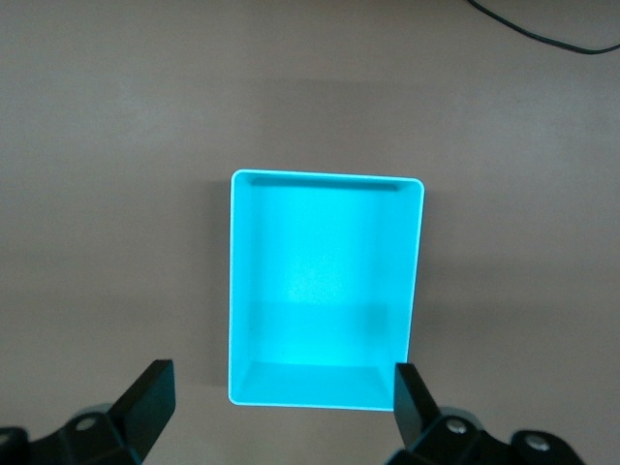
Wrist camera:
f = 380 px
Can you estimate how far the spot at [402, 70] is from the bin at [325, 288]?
12.5 inches.
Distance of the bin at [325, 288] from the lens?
21.6 inches.
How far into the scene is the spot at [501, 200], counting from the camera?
20.7 inches.
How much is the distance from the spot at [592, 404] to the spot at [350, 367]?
15.1 inches.
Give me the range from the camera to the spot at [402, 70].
19.6 inches.
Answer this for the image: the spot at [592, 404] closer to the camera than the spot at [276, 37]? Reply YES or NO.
NO.
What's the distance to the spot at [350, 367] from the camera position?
22.2 inches.
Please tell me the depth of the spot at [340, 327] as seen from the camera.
21.9 inches.
